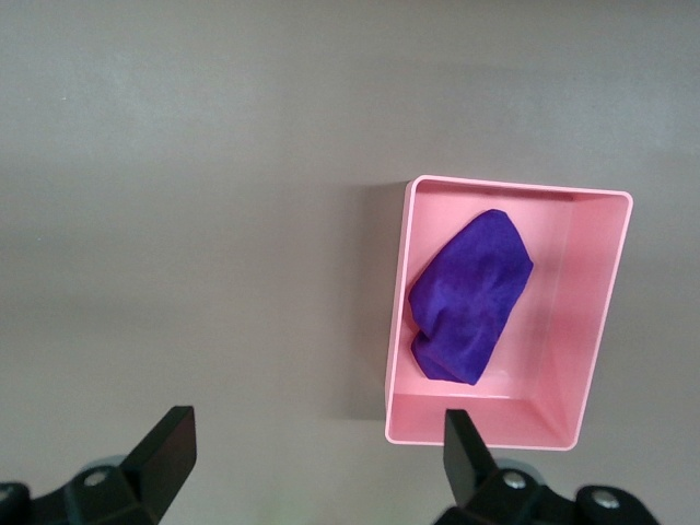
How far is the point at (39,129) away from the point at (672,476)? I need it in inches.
approx 40.2 inches
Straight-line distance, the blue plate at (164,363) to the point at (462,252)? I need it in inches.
I don't see a blue plate.
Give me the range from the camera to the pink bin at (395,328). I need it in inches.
It's roughly 20.1 inches from the lens.
